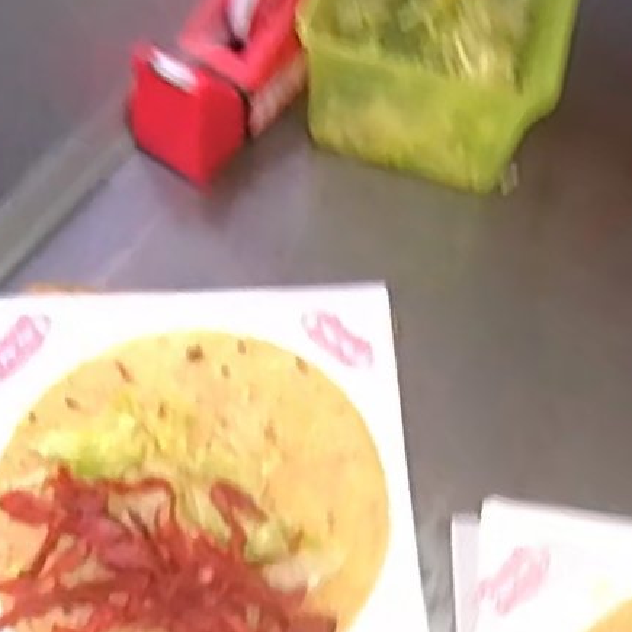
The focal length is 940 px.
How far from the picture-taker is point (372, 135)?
0.612 meters

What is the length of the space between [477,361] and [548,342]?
0.048 metres

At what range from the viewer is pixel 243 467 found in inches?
19.96

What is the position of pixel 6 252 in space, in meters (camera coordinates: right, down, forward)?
(-0.187, -0.039, 0.566)

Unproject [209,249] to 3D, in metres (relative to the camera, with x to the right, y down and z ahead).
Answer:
(-0.066, -0.042, 0.587)

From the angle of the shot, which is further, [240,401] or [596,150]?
[596,150]

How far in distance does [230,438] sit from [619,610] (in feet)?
0.738

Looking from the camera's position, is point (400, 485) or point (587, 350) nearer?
point (400, 485)

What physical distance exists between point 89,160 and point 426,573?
1.066 ft

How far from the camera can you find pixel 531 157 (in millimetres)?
627

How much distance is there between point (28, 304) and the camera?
55.1 centimetres

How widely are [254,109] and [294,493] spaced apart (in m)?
0.257

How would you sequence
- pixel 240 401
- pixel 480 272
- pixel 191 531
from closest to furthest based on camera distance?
pixel 191 531 → pixel 240 401 → pixel 480 272

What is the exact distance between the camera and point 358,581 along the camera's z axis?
48.8 cm

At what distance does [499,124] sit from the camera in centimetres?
61.2

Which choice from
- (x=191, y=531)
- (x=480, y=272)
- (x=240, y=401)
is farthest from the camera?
(x=480, y=272)

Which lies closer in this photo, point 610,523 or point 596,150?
point 610,523

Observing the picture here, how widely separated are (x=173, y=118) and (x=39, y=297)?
13.3 centimetres

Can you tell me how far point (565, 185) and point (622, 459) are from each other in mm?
186

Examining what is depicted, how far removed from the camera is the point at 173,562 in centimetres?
47.5

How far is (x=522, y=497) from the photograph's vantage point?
525 millimetres

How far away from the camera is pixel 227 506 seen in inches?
19.12

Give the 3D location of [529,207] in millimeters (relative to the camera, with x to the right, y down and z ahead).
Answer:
(139, -71, 613)
